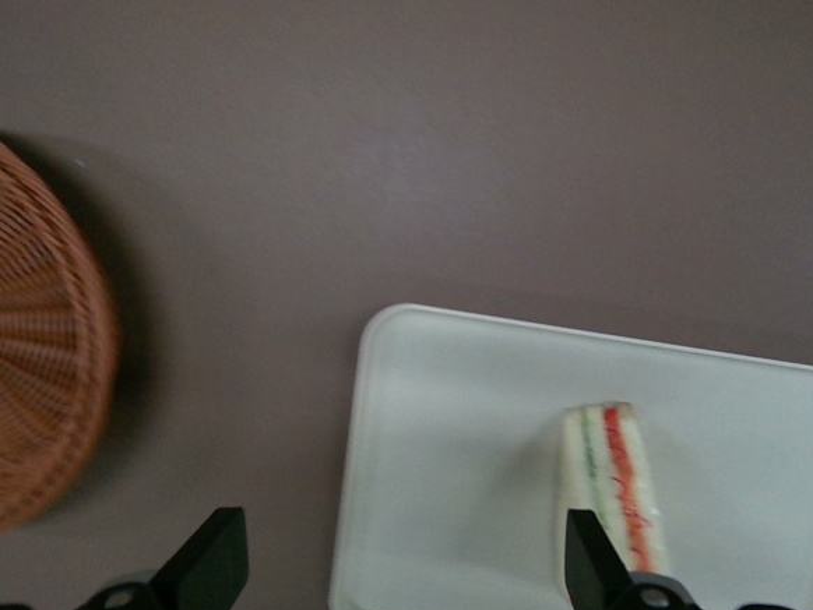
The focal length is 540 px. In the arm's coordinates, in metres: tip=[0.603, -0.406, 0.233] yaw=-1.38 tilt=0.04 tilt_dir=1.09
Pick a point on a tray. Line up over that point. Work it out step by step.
Tray: pixel (449, 459)
Where the gripper would land: (441, 370)
Offset right in the picture ≈ 0.004 m
Offset up in the picture ≈ -0.067 m
Picture right, in the arm's axes = (cos(yaw), sin(yaw)) = (cos(-1.38), sin(-1.38)) = (0.190, -0.982)
Picture up, in the arm's axes = (-sin(yaw), cos(yaw)) = (0.982, 0.190)
Move = offset right · picture right + offset up · picture up = 0.004 · (0.190, -0.982) + (-0.067) · (0.982, 0.190) = (-0.065, -0.017) m
New position = tip + move = (0.603, -0.406) + (-0.065, -0.017) = (0.538, -0.423) m
Length of the move = √((-0.065)² + (-0.017)²) = 0.067 m
Lined up before moving (within 0.02 m)? 0.067 ≥ 0.02, so no
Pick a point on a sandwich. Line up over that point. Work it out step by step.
Sandwich: pixel (620, 475)
Where the gripper would land: (441, 370)
Offset right in the picture ≈ 0.119 m
Offset up in the picture ≈ -0.063 m
Picture right, in the arm's axes = (cos(yaw), sin(yaw)) = (cos(-1.38), sin(-1.38)) = (0.190, -0.982)
Picture up, in the arm's axes = (-sin(yaw), cos(yaw)) = (0.982, 0.190)
Move = offset right · picture right + offset up · picture up = 0.119 · (0.190, -0.982) + (-0.063) · (0.982, 0.190) = (-0.039, -0.129) m
New position = tip + move = (0.603, -0.406) + (-0.039, -0.129) = (0.564, -0.535) m
Length of the move = √((-0.039)² + (-0.129)²) = 0.135 m
Lined up before moving (within 0.02 m)? 0.135 ≥ 0.02, so no
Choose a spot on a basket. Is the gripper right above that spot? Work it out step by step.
Basket: pixel (49, 349)
Where the gripper would land: (441, 370)
Offset right in the picture ≈ -0.274 m
Offset up in the picture ≈ 0.018 m
Picture right, in the arm's axes = (cos(yaw), sin(yaw)) = (cos(-1.38), sin(-1.38)) = (0.190, -0.982)
Picture up, in the arm's axes = (-sin(yaw), cos(yaw)) = (0.982, 0.190)
Move = offset right · picture right + offset up · picture up = -0.274 · (0.190, -0.982) + 0.018 · (0.982, 0.190) = (-0.034, 0.272) m
New position = tip + move = (0.603, -0.406) + (-0.034, 0.272) = (0.569, -0.134) m
Length of the move = √((-0.034)² + 0.272²) = 0.274 m
Lined up (within 0.02 m)? 0.274 ≥ 0.02, so no
